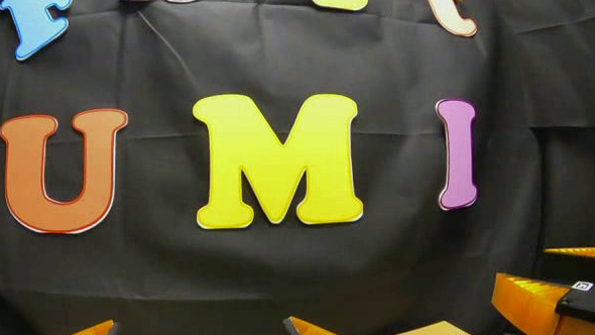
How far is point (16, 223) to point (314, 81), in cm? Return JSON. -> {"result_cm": 71.8}
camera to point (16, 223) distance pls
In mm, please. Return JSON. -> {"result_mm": 461}
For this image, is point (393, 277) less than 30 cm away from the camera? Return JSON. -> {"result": false}
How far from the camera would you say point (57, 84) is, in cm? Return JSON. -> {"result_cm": 53.2}
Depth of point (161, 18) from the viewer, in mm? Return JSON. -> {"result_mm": 601}
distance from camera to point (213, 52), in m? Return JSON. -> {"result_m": 0.620}
